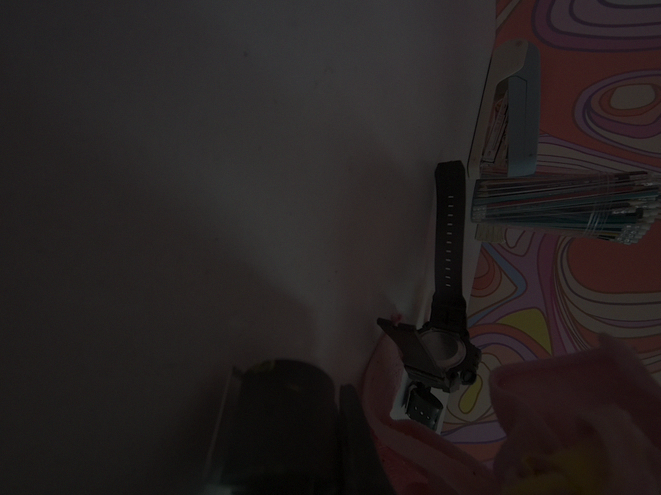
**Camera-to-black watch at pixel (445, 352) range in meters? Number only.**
0.210

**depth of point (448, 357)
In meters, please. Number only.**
0.207

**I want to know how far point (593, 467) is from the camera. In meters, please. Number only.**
0.083

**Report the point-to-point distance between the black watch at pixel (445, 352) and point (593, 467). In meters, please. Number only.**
0.129

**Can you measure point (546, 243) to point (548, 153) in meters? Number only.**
0.201

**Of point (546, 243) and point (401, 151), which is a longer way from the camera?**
point (546, 243)

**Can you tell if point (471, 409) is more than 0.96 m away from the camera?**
no

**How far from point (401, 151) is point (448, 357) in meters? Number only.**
0.145

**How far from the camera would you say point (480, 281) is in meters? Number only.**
0.733

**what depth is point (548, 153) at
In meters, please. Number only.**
0.611

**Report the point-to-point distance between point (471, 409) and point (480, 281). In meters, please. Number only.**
0.296

